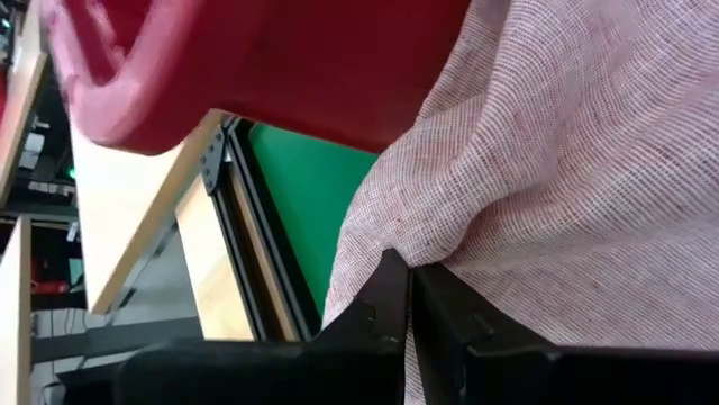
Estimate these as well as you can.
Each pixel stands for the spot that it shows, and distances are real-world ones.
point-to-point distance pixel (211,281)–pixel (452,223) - 42.1 centimetres
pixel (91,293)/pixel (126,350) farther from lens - Pixel (126,350)
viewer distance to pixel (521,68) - 9.5 centimetres
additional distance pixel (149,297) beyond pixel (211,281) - 181.2 centimetres
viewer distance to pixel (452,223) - 9.9 centimetres
